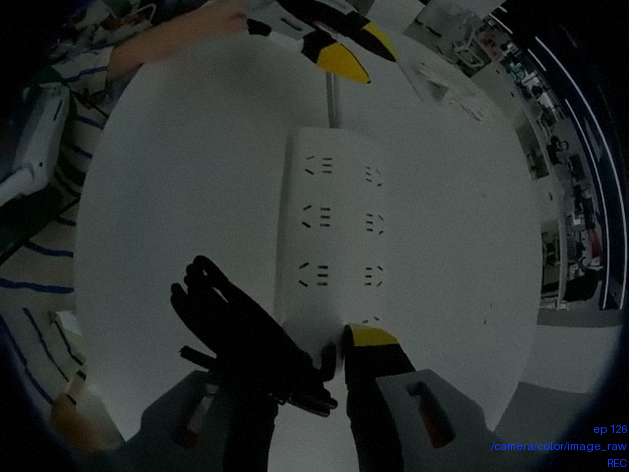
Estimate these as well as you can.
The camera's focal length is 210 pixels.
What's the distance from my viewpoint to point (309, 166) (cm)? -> Approx. 16.7cm
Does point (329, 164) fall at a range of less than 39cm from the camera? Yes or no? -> Yes
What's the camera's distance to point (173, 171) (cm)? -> Approx. 15.9cm
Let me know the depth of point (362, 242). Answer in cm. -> Approx. 16.5cm
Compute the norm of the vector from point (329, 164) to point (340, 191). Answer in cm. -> Approx. 2.5cm
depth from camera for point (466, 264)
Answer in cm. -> Approx. 23.7cm
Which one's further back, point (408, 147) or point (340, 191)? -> Point (408, 147)
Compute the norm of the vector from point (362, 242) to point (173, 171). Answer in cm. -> Approx. 18.5cm
